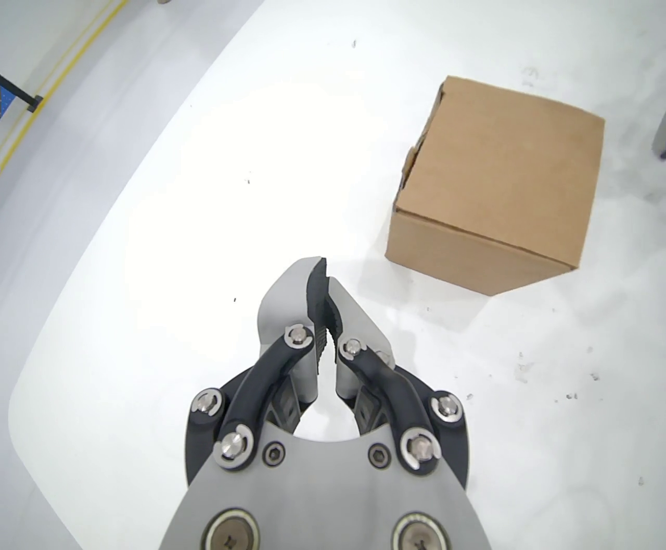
The spot at [188, 352] lies at roughly 8.3 inches from the camera.
In this image, the depth of the spot at [576, 316] is roughly 6.3 inches.
In this image, the depth of the carton at pixel [497, 189] is roughly 4.2 inches.
In this image, the depth of the spot at [234, 325] is roughly 8.2 inches.
The straight-line distance between the carton at pixel [497, 189] and the spot at [330, 62] is 9.3 inches.
Measured from the camera, the spot at [308, 313] is 3.6 inches away.
